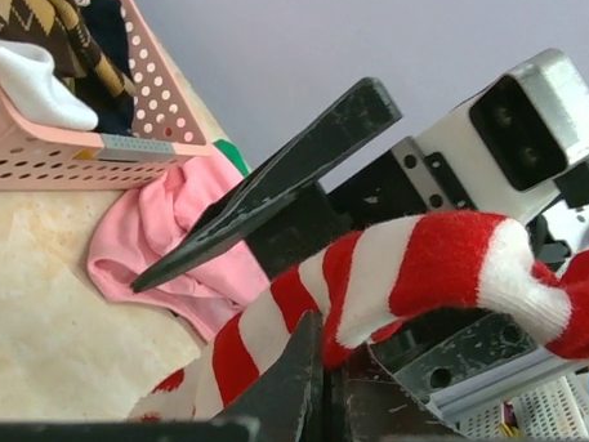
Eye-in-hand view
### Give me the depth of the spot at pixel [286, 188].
Around 0.223 m.

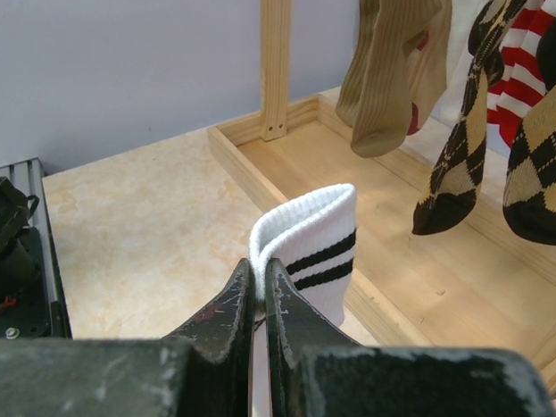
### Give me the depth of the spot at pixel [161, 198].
Around 0.605 m.

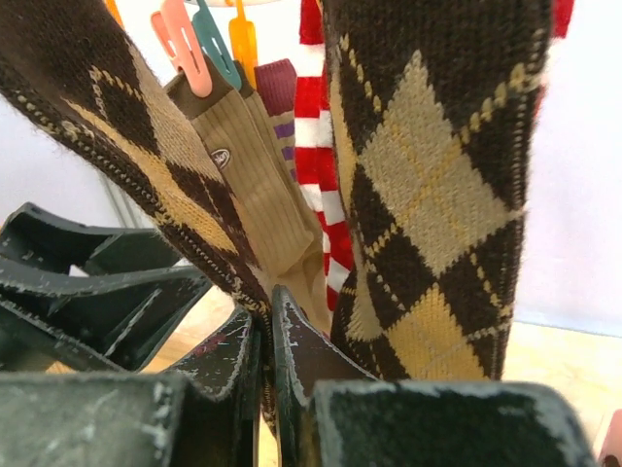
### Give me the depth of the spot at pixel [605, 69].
Around 0.419 m.

